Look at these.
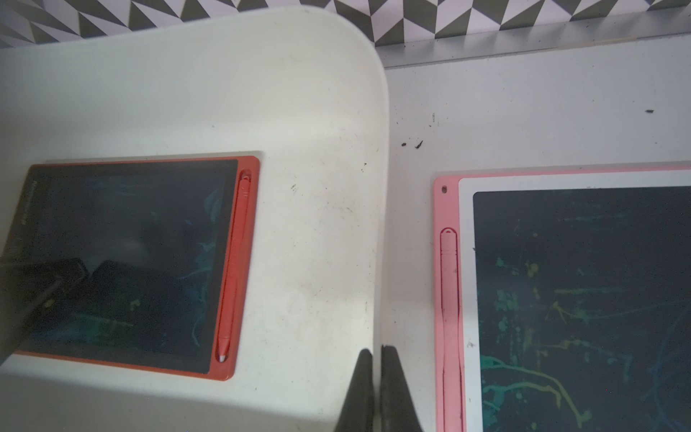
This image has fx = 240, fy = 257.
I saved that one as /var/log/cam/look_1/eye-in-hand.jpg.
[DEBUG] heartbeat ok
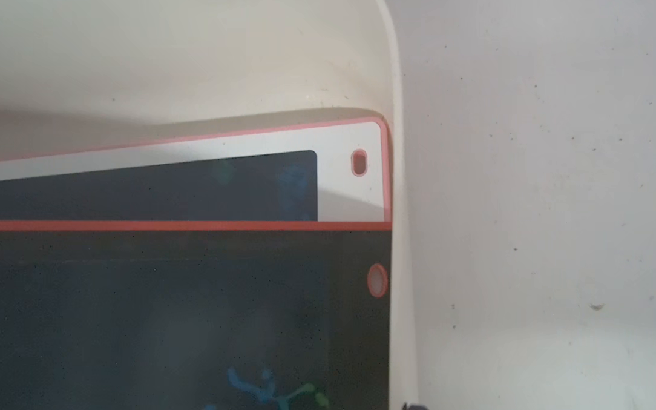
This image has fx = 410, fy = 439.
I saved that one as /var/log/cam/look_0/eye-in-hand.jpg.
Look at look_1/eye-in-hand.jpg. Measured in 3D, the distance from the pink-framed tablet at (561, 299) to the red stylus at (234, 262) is 20 cm.
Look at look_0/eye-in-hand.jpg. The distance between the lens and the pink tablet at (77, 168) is 18 cm.
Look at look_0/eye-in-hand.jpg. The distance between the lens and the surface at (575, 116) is 17 cm.
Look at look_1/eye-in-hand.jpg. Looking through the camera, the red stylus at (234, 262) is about 16 cm away.
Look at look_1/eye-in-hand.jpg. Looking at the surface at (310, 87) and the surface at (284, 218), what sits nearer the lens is the surface at (310, 87).
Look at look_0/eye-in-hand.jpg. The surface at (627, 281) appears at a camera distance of 15 cm.
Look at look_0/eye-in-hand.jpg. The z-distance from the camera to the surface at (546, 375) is 15 cm.
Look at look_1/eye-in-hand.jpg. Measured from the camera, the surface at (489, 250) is 15 cm away.
